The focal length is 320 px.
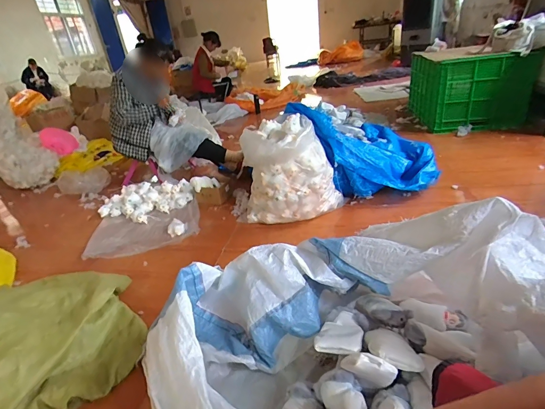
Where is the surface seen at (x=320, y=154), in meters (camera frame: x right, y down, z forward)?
(0.215, -0.225, 1.427)

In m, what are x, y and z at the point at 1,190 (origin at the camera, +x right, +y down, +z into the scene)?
(-1.922, -0.100, 2.260)

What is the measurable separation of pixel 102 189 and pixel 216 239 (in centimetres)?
117.7

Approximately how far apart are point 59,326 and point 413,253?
3.385 feet

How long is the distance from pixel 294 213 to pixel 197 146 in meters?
0.786

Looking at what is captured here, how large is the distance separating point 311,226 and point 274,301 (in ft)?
2.300

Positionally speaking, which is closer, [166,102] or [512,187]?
[512,187]

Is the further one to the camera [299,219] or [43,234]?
[43,234]

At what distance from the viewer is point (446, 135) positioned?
2.336 metres

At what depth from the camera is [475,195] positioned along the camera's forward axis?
5.376 feet

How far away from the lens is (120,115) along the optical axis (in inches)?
73.29

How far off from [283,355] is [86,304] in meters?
0.674

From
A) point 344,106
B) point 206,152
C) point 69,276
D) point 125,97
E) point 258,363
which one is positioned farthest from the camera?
point 344,106

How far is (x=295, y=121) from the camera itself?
1.442m

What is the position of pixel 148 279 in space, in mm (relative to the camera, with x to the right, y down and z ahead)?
(-502, 303, 1293)

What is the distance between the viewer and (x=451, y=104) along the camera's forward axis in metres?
2.395

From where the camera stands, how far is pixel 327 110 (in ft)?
9.170

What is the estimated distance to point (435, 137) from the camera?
7.539ft

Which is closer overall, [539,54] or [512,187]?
[512,187]

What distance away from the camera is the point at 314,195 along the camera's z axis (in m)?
1.463

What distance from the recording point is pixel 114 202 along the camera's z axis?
183.9 centimetres

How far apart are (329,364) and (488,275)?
17.98 inches

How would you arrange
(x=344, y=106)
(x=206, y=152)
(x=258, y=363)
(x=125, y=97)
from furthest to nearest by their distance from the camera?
(x=344, y=106), (x=206, y=152), (x=125, y=97), (x=258, y=363)
